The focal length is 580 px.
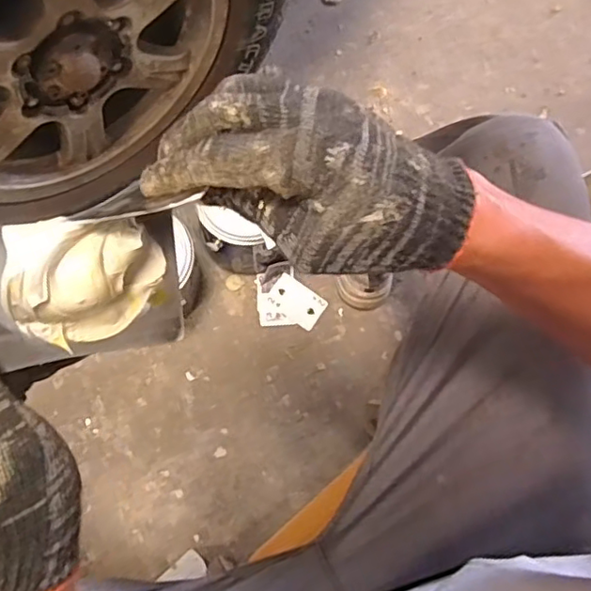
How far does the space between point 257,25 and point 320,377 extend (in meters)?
0.529

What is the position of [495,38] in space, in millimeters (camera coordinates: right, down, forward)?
(380, -501, 1108)

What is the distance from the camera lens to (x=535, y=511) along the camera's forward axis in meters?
0.463

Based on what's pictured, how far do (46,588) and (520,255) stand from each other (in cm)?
25.3

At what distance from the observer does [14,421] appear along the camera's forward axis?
0.773 feet

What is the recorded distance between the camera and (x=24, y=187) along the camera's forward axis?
0.761 m

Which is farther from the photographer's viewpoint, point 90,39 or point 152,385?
point 152,385

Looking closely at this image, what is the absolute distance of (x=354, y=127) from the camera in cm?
25.2

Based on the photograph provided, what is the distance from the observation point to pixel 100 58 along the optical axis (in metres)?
0.655

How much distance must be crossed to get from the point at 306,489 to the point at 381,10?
0.884 meters

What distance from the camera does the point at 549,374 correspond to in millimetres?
477

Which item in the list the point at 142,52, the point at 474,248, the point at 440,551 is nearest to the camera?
the point at 474,248

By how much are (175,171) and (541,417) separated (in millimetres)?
339

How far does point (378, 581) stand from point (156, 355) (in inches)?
21.20

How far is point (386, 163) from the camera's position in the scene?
0.258m

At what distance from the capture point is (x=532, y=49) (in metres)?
1.085

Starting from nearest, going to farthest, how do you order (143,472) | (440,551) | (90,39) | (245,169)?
(245,169) < (440,551) < (90,39) < (143,472)

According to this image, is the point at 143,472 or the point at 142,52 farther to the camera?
the point at 143,472

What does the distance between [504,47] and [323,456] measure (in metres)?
0.809

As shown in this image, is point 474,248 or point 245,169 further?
point 474,248

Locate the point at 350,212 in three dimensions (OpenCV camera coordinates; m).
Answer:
(0.023, -0.038, 0.255)

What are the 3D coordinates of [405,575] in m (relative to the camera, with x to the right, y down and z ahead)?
(0.072, 0.189, 0.459)

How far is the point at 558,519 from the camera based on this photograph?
1.524 ft
